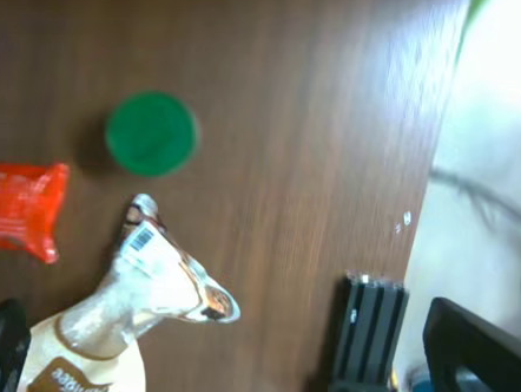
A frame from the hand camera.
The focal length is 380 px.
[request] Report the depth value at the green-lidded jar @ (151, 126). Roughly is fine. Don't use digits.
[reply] two hundred ninety-five millimetres
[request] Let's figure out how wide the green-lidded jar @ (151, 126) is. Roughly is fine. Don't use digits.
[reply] sixty-six millimetres
